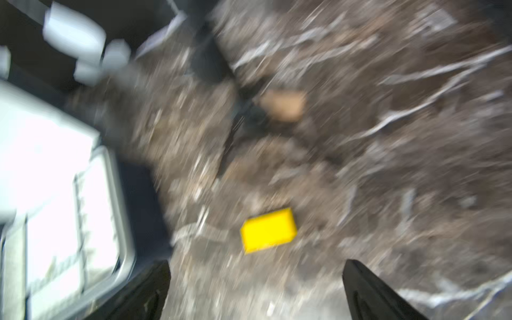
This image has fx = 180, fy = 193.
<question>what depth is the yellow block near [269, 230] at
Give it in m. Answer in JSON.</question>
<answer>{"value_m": 0.211}</answer>
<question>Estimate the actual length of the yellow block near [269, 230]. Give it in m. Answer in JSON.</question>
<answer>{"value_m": 0.066}</answer>
